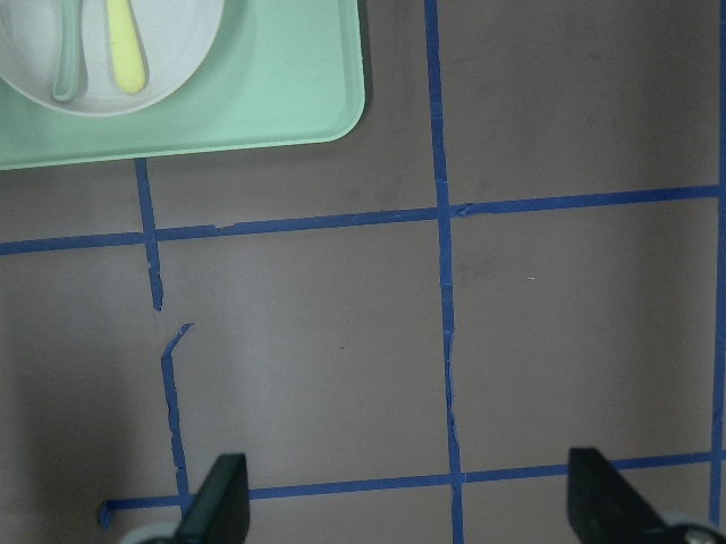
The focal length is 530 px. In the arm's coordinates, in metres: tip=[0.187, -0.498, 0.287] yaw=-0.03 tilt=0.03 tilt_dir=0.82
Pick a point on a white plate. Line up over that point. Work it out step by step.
White plate: pixel (177, 28)
Where the gripper would land: (375, 313)
Error right in the image ≈ -0.150 m
Error up in the image ≈ 0.230 m
Image right, in the arm's axes = (cos(yaw), sin(yaw)) = (cos(-0.03), sin(-0.03)) = (1.000, -0.030)
Image up, in the arm's axes = (-sin(yaw), cos(yaw)) = (0.030, 1.000)
Move = error right × image right + error up × image up = -0.150 × (1.000, -0.030) + 0.230 × (0.030, 1.000) = (-0.143, 0.235) m
New position = tip + move = (0.187, -0.498) + (-0.143, 0.235) = (0.044, -0.263) m
Length of the move = √((-0.143)² + 0.235²) = 0.275 m
Lined up before moving (within 0.02 m)? 0.275 ≥ 0.02, so no
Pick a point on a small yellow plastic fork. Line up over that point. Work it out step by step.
Small yellow plastic fork: pixel (129, 73)
Where the gripper would land: (375, 313)
Error right in the image ≈ -0.187 m
Error up in the image ≈ 0.196 m
Image right, in the arm's axes = (cos(yaw), sin(yaw)) = (cos(-0.03), sin(-0.03)) = (1.000, -0.030)
Image up, in the arm's axes = (-sin(yaw), cos(yaw)) = (0.030, 1.000)
Move = error right × image right + error up × image up = -0.187 × (1.000, -0.030) + 0.196 × (0.030, 1.000) = (-0.181, 0.202) m
New position = tip + move = (0.187, -0.498) + (-0.181, 0.202) = (0.006, -0.296) m
Length of the move = √((-0.181)² + 0.202²) = 0.271 m
Lined up before moving (within 0.02 m)? 0.271 ≥ 0.02, so no
